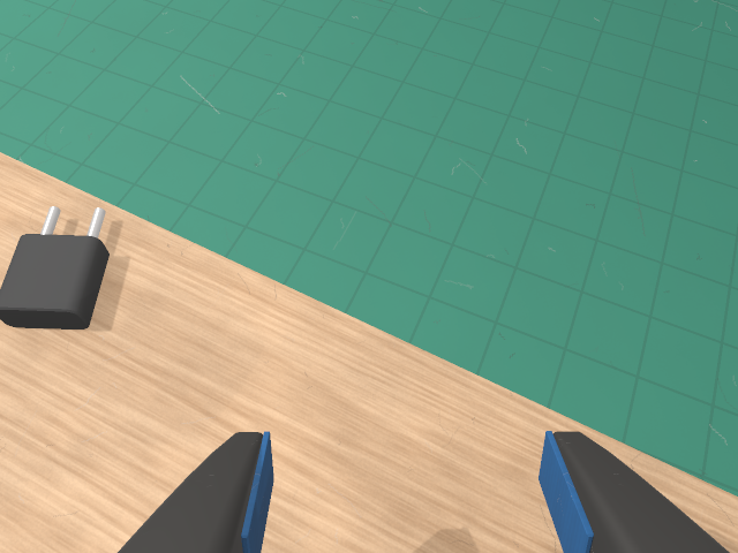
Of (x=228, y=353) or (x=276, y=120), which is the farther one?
(x=276, y=120)

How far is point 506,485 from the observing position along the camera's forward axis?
0.217 meters

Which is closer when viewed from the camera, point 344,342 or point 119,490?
point 119,490

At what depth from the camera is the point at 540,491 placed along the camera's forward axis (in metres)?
0.216

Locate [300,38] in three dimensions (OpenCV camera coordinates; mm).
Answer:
(-37, -130, 337)

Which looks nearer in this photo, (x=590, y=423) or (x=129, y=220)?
(x=590, y=423)

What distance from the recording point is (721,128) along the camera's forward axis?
311 mm

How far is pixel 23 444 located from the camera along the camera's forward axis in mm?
219

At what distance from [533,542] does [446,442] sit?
4.3 centimetres

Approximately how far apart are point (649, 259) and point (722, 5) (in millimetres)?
199

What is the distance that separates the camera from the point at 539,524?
21.1cm

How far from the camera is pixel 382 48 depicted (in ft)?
1.098

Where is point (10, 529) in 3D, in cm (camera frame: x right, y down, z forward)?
(-11.8, 8.4, 20.5)

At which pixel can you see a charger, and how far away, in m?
(54, 278), 0.236 m

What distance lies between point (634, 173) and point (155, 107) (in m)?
0.235

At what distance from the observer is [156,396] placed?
0.230 meters

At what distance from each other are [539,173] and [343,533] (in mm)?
182

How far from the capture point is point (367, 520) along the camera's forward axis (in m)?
0.210
